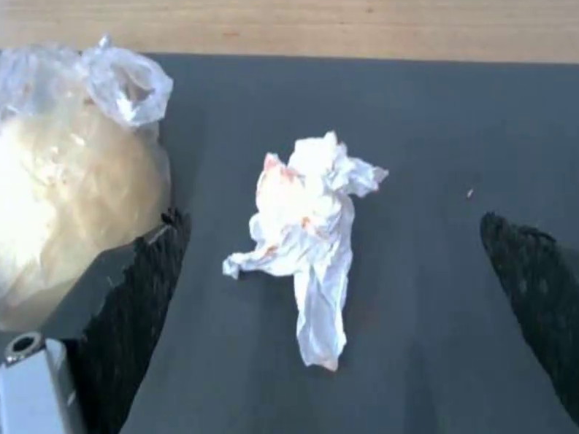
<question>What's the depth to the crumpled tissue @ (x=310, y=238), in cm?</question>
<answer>Looks like 14.7 cm.</answer>
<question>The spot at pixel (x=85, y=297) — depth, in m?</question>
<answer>Somewhere near 0.085 m.</answer>
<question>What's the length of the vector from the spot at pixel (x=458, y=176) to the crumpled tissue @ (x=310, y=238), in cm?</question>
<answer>The distance is about 9.4 cm.</answer>
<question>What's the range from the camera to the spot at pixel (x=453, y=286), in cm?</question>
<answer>Depth: 15.8 cm.</answer>
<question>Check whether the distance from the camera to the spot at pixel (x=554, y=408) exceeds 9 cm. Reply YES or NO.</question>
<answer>YES.</answer>
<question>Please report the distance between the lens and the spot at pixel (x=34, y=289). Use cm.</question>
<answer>Approximately 14.1 cm.</answer>
